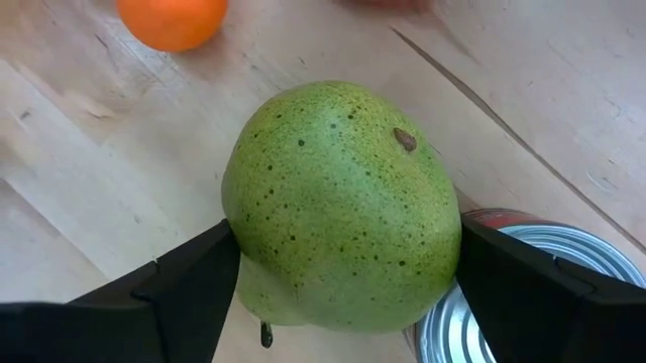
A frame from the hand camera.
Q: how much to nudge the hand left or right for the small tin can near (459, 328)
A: 3.8cm to the right
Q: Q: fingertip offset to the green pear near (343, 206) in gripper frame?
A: 0.5cm to the left, 2.3cm up, 2.5cm back
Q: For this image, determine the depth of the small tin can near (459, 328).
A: 11.5cm
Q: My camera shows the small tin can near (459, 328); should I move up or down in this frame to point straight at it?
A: Down
